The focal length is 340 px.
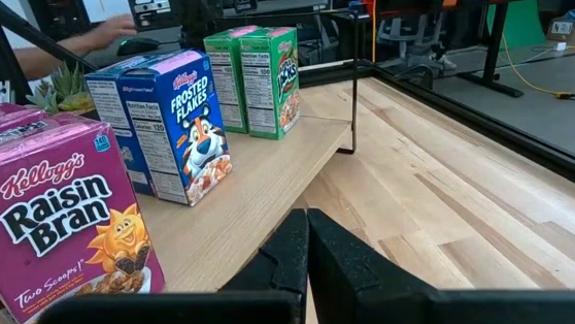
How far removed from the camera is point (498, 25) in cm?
295.8

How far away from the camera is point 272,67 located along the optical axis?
0.38 m

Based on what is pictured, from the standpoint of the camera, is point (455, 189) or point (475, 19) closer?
point (455, 189)

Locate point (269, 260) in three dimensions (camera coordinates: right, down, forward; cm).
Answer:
(-0.4, 2.0, 6.9)

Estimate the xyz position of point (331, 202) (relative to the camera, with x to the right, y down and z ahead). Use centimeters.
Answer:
(4.8, 4.5, 37.5)

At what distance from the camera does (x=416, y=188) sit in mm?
384

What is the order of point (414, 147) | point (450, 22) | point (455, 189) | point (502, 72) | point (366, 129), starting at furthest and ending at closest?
point (450, 22) > point (502, 72) > point (366, 129) > point (414, 147) > point (455, 189)

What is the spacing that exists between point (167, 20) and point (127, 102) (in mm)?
269

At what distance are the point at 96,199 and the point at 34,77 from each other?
24.69 inches

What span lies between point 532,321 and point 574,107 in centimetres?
318.9

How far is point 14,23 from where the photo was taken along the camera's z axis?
1.838ft

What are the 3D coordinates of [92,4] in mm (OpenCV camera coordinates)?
(-1688, -1358, 2837)

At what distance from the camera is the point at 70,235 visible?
0.17 metres

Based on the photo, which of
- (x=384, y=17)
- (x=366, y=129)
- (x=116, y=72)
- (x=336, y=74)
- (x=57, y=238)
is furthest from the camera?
(x=384, y=17)

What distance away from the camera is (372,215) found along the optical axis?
349 mm

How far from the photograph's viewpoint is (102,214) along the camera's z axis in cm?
17.8

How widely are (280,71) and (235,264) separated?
0.24 meters

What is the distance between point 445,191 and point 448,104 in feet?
0.77

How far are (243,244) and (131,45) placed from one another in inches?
35.62

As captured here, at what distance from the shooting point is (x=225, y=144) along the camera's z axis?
343mm

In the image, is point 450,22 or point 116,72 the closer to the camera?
point 116,72

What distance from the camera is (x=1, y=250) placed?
0.14 meters

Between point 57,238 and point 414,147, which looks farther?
point 414,147
